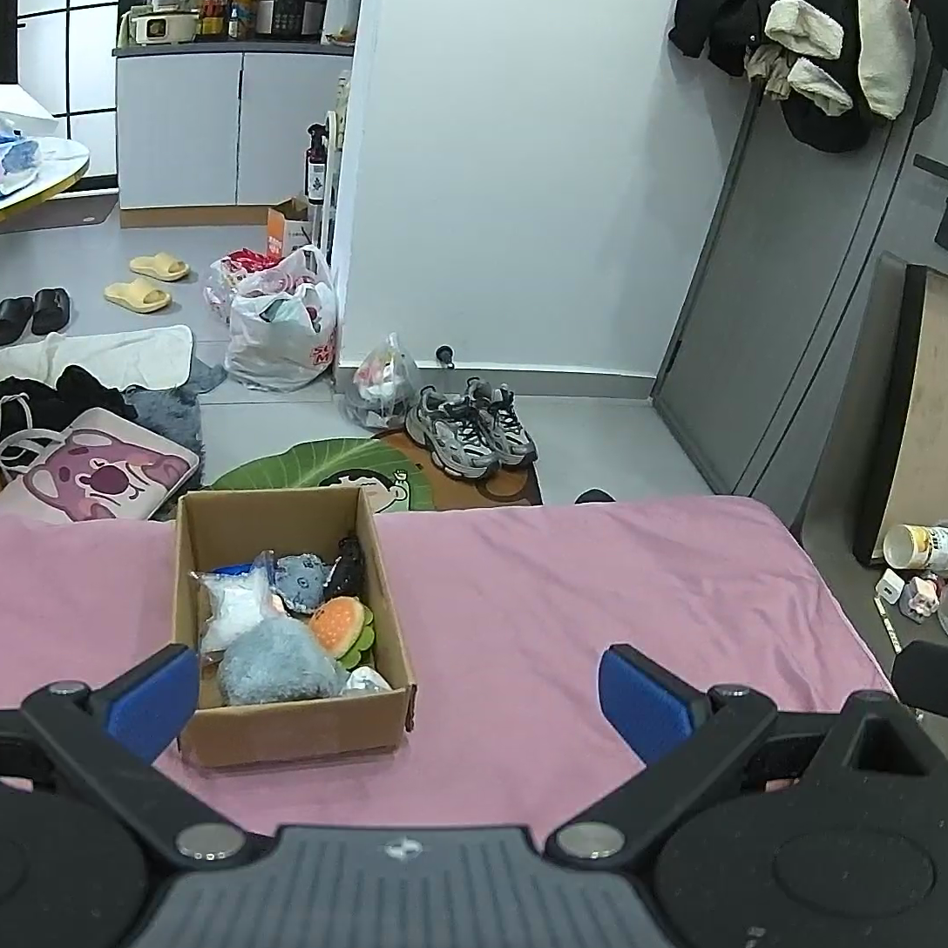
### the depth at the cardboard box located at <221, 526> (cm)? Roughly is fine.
53

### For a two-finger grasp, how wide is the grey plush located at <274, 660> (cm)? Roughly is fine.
7

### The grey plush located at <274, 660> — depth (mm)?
406

